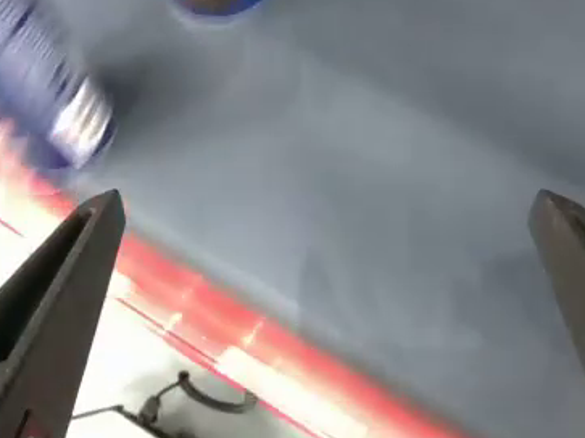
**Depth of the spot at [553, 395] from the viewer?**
234mm.

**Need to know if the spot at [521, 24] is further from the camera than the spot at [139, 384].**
no

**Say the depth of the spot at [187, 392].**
Its depth is about 1120mm.

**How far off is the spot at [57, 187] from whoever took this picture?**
Roughly 281mm.

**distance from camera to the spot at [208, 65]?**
It's about 310mm away.

